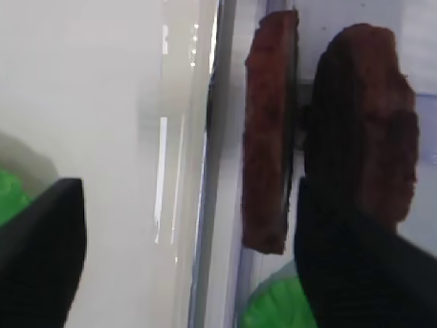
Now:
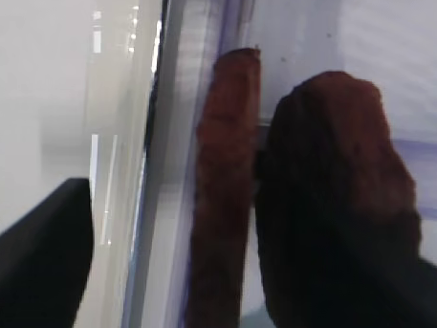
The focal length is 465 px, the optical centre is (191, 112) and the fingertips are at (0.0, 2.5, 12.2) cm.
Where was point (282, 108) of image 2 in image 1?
[321, 64]
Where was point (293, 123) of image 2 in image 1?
[327, 71]
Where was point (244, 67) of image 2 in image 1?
[281, 17]
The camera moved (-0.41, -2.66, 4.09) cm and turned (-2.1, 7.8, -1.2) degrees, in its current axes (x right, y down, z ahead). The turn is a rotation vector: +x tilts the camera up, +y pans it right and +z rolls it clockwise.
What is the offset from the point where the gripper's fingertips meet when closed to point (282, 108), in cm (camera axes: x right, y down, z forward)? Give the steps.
In image 1: (321, 64)
Lens distortion: small
Without the rotation = (321, 64) rotated by (2.1, -7.8, 1.2) degrees = (256, 50)
Parallax in y = 50 − 108 = -58 px
Pixels from centre = 50 − 112 = -62 px
Depth = (focal length × move down − pixels from centre × move ahead) / parallax = (465 × (-2.66) − (-62) × 4.09) / (-58) = (-1236.9 − (-253.58)) / (-58) = -983.32 / (-58) = 17.0 cm
Right of the camera = (x − centre x) × depth / focal length = (282 − 191) × 17.0 / 465 = 3.3 cm
Down from the camera = (y − centre y) × depth / focal length = (108 − 112) × 17.0 / 465 = -0.1 cm
Offset = (right, down, depth) − fingertips = (3.3, -0.1, 17.0) − (0.0, 2.5, 12.2) = (3.3, -2.6, 4.8) cm
Is that point where the fingertips would close? no
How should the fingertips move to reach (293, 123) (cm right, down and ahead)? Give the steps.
In image 1: (327, 71)
Lens distortion: small
Without the rotation = (327, 71) rotated by (2.1, -7.8, 1.2) degrees = (262, 57)
Parallax in y = 57 − 123 = -66 px
Pixels from centre = 57 − 112 = -55 px
Depth = (focal length × move down − pixels from centre × move ahead) / parallax = (465 × (-2.66) − (-55) × 4.09) / (-66) = (-1236.9 − (-224.95)) / (-66) = -1011.95 / (-66) = 15.3 cm
Right of the camera = (x − centre x) × depth / focal length = (293 − 191) × 15.3 / 465 = 3.4 cm
Down from the camera = (y − centre y) × depth / focal length = (123 − 112) × 15.3 / 465 = 0.4 cm
Offset = (right, down, depth) − fingertips = (3.4, 0.4, 15.3) − (0.0, 2.5, 12.2) = (3.4, -2.1, 3.1) cm
Is that point where the fingertips would close? no
